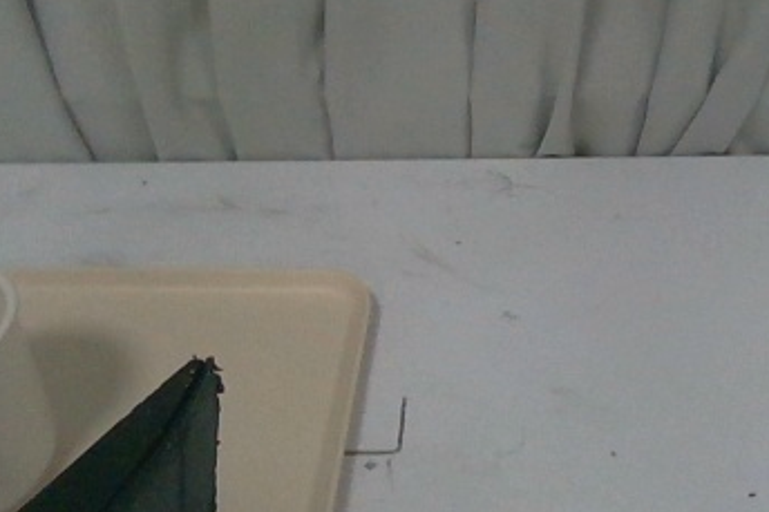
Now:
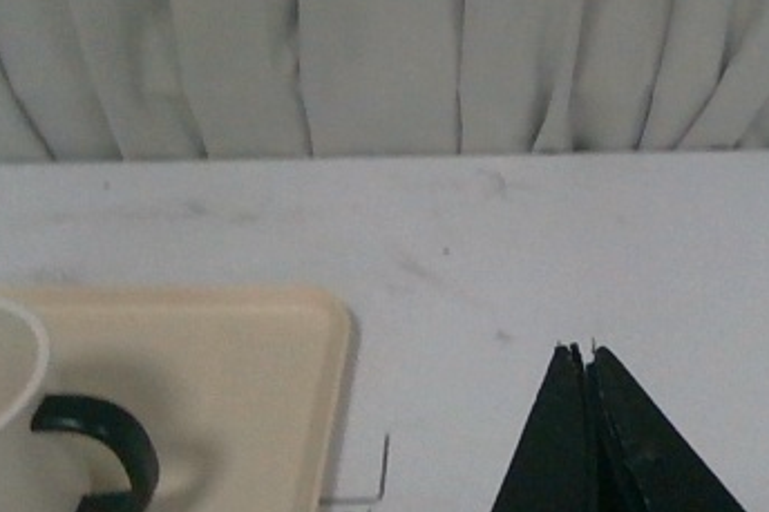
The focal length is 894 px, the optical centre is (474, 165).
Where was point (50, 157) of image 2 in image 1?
[92, 158]
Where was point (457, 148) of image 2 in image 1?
[467, 152]
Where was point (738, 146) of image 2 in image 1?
[728, 152]
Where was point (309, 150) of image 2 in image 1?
[331, 153]
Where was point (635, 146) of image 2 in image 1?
[632, 151]
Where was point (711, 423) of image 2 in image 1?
[698, 391]
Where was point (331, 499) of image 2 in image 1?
[355, 451]
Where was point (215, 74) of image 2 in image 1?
[247, 81]
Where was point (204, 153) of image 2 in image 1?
[234, 154]
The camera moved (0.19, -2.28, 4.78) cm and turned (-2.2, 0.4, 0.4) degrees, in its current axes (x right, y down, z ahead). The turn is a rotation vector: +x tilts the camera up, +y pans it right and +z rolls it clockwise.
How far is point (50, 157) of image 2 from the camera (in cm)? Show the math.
Match in image 1: (92, 158)
Lens distortion: small
With the camera's turn undone = (92, 158) rotated by (2.2, -0.4, -0.4) degrees = (84, 126)
Shift in x = 84 − 50 = 34 px
Pixels from centre = 84 − 474 = -390 px
Depth = (focal length × move right − pixels from centre × move ahead) / shift = (894 × 0.19 − (-390) × 4.78) / 34 = (169.86 − (-1864.2)) / 34 = 2034.06 / 34 = 59.8 cm
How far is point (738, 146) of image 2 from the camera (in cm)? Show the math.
Match in image 1: (728, 152)
Lens distortion: small
With the camera's turn undone = (728, 152) rotated by (2.2, -0.4, -0.4) degrees = (721, 116)
Shift in y = 116 − 146 = -30 px
Pixels from centre = 116 − 165 = -49 px
Depth = (focal length × move down − pixels from centre × move ahead) / shift = (894 × (-2.28) − (-49) × 4.78) / (-30) = (-2038.32 − (-234.22)) / (-30) = -1804.1 / (-30) = 60.1 cm
